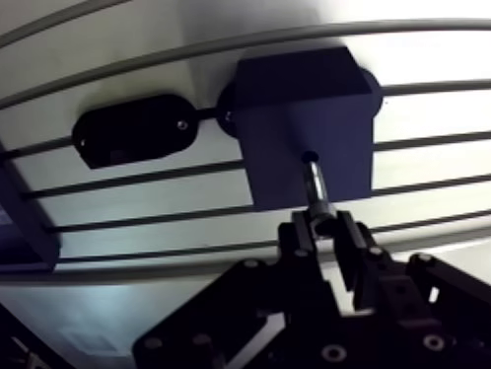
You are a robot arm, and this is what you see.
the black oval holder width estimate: 5 centimetres.
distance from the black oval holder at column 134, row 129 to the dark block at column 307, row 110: 14 centimetres.
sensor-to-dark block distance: 19 centimetres.
